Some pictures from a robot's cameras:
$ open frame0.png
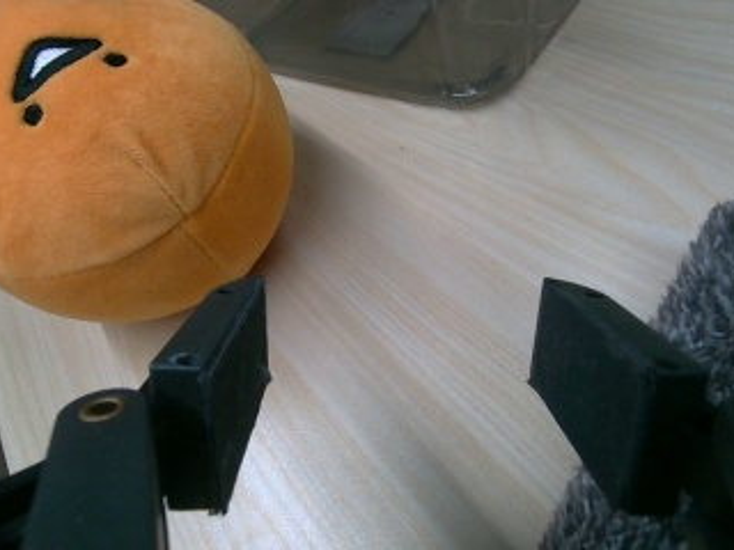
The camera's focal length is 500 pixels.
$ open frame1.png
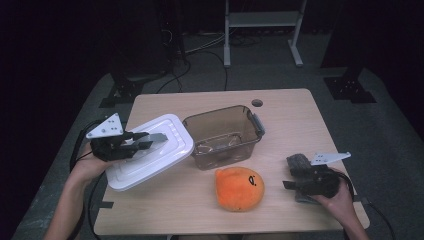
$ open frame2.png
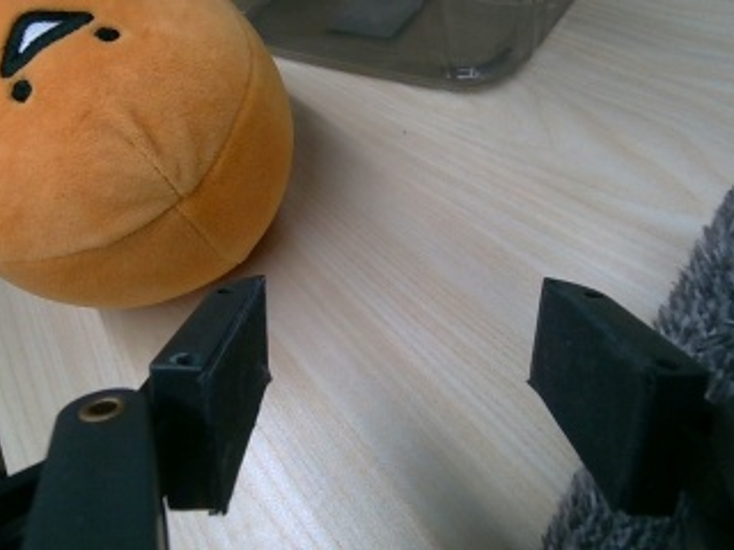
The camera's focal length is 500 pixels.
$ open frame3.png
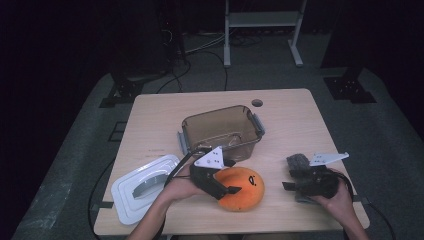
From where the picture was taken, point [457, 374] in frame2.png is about 15.4 centimetres away.
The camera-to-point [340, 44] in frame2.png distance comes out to 26.5 centimetres.
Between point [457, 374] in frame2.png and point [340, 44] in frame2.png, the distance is 19.4 centimetres.
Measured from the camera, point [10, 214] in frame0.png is 13.4 centimetres away.
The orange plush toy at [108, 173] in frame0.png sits 13.3 centimetres from the camera.
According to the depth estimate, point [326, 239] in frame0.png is 20.7 centimetres from the camera.
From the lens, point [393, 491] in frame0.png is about 14.5 centimetres away.
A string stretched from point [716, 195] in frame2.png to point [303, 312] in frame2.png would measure 14.4 centimetres.
